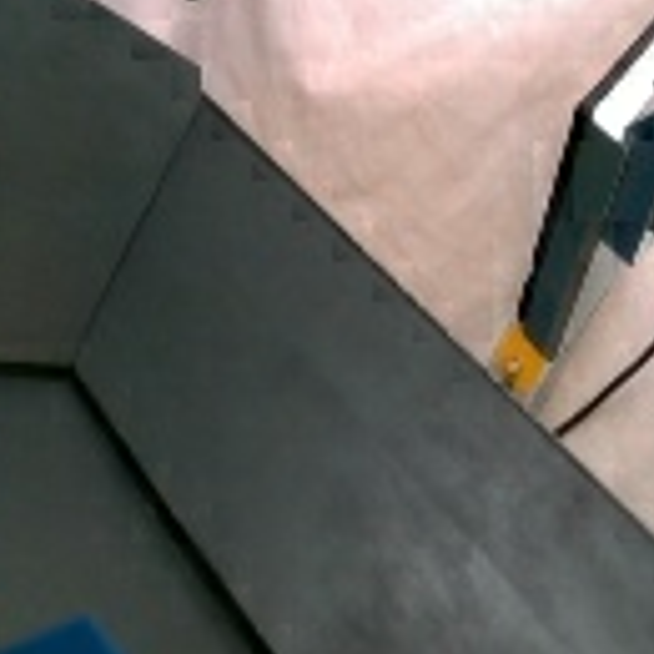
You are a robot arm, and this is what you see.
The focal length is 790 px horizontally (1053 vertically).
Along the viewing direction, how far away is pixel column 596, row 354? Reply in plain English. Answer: The depth is 0.59 meters.
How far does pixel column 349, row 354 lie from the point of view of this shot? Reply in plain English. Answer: 0.53 meters, roughly.
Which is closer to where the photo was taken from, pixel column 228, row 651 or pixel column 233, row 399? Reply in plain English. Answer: Should be pixel column 228, row 651.
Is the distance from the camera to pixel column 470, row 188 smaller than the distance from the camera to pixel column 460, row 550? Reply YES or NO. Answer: NO
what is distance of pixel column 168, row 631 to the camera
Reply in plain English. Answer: I'd estimate 0.41 meters.
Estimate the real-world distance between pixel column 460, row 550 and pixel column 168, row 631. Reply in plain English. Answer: ~0.17 meters
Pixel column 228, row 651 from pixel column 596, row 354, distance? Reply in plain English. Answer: About 0.32 meters, straight-line.
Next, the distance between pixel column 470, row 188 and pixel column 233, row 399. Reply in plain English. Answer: approx 0.24 meters
